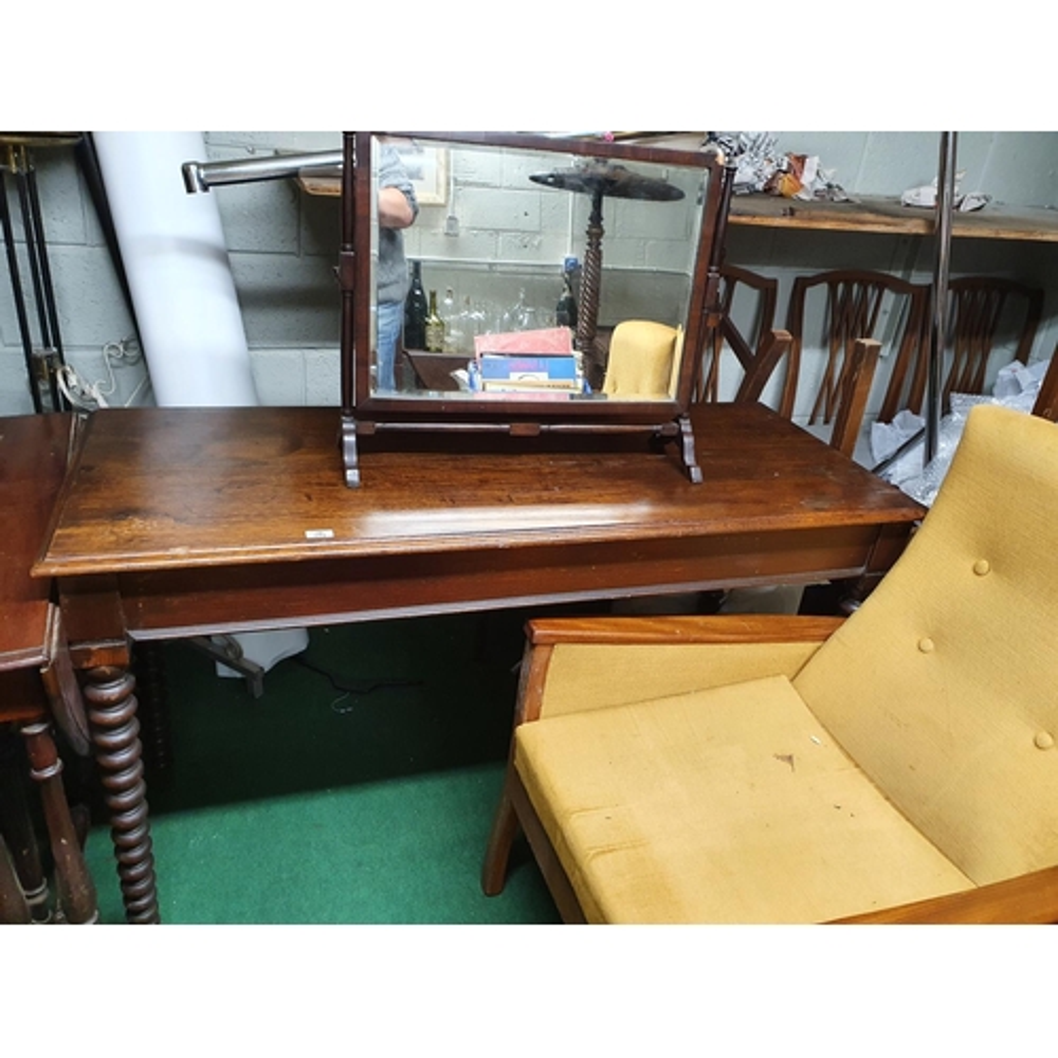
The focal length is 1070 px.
How far is the mirror base stand located at column 525, row 430 from me, looking through this camera?
Options: 0.78 metres | 1.52 metres
1.52 metres
Between the yellow seat cushion located at column 718, row 813 and the mirror base stand located at column 525, row 430, what's the distance?
Options: 1.13 metres | 2.20 metres | 0.58 metres
0.58 metres
Please estimate how far the mirror glass located at column 527, row 271 lies from the spot at column 506, row 553.
Options: 0.20 metres | 0.10 metres | 0.41 metres | 0.83 metres
0.41 metres
Need depth of the yellow seat cushion located at column 718, row 813 from the camera.
Options: 0.34 metres | 1.40 metres | 0.17 metres | 0.69 metres
1.40 metres
Guess how far the mirror glass located at column 527, row 271 is from the lens.
Options: 2.96 metres | 1.51 metres | 0.77 metres | 0.39 metres
1.51 metres
Is distance camera to the spot at column 265, row 240 smaller than 0.86 metres?
Options: Yes | No
No
